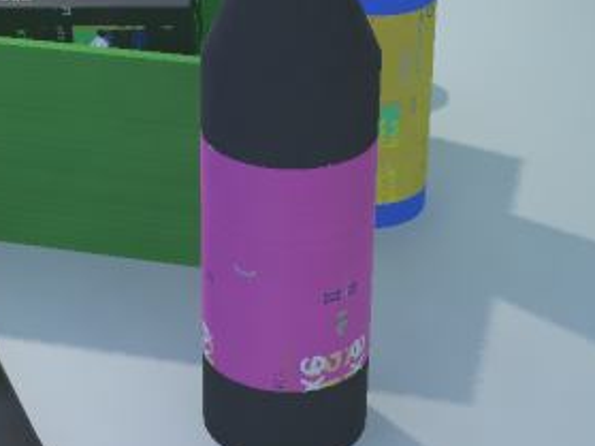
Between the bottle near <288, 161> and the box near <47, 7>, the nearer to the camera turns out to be the bottle.
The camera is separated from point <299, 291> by 758 mm.
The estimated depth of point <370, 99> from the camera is 734 mm.
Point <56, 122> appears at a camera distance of 924 mm.
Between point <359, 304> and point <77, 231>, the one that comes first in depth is point <359, 304>.
